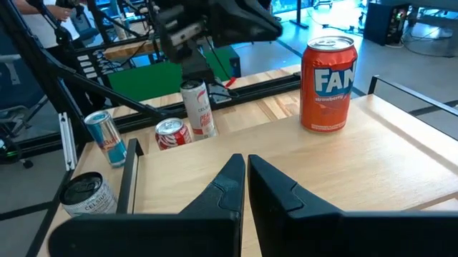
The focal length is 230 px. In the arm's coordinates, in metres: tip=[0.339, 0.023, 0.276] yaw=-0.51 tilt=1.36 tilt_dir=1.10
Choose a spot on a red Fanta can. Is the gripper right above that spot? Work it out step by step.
Red Fanta can: at (328, 85)
Going straight down, the gripper lands: below the picture
Error right in the picture ≈ 0.102 m
Error up in the picture ≈ 0.182 m
Picture right, in the arm's axes = (cos(yaw), sin(yaw)) = (cos(-0.51), sin(-0.51)) = (0.873, -0.488)
Picture up, in the arm's axes = (-sin(yaw), cos(yaw)) = (0.488, 0.873)
Move = error right * picture right + error up * picture up = 0.102 * (0.873, -0.488) + 0.182 * (0.488, 0.873) = (0.178, 0.109) m
New position = tip + move = (0.339, 0.023) + (0.178, 0.109) = (0.517, 0.132) m
Length of the move = sqrt(0.178^2 + 0.109^2) = 0.209 m
Lined up (within 0.02 m)? 0.209 >= 0.02, so no
